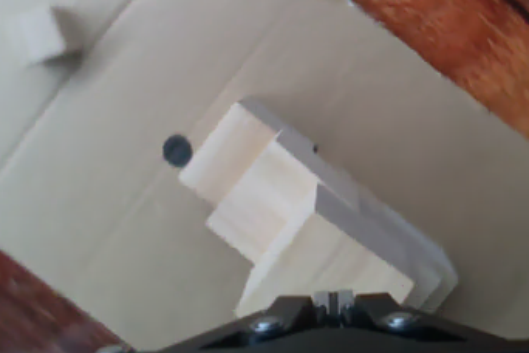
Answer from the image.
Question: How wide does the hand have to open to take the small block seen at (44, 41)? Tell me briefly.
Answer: The breadth of the small block seen at (44, 41) is about 3.4 centimetres.

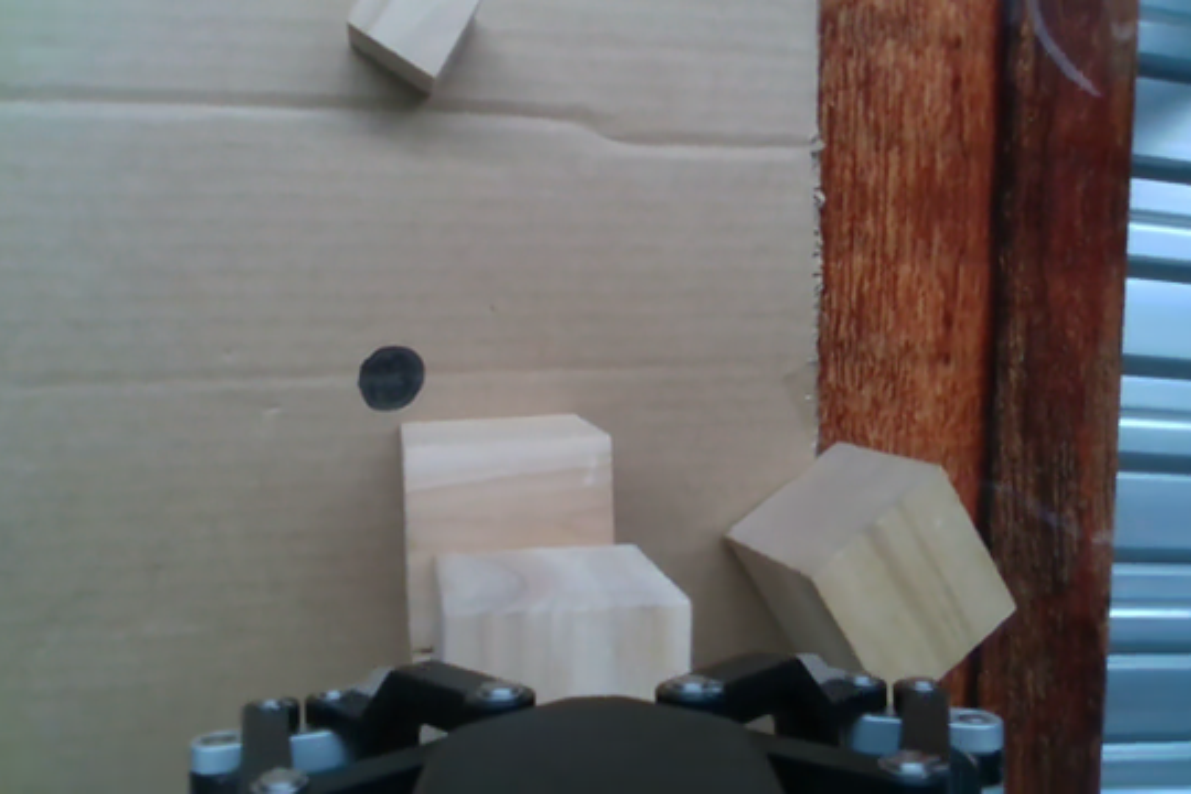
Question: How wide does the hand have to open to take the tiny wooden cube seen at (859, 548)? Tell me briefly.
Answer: The breadth of the tiny wooden cube seen at (859, 548) is about 7.7 centimetres.

